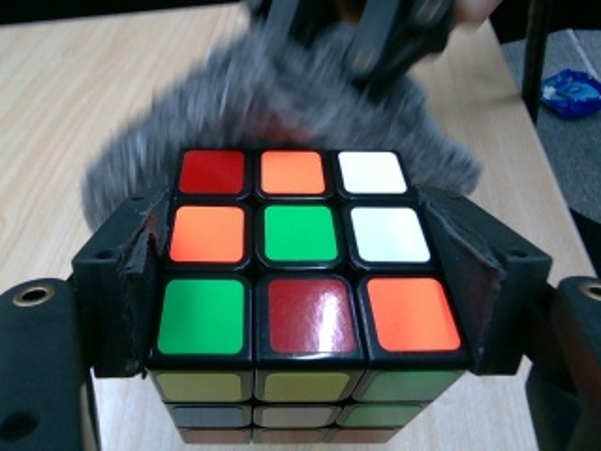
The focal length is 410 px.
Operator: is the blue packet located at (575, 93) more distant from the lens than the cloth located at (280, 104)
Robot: yes
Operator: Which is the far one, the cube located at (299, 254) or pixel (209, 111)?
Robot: I'd go with pixel (209, 111).
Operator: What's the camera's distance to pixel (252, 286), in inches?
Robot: 3.3 in or so.
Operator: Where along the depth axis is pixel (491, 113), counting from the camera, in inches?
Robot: Roughly 11.5 in from the viewpoint.
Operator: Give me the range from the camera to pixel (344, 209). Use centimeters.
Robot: About 9.7 cm from the camera.
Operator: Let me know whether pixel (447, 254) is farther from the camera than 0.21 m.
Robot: no
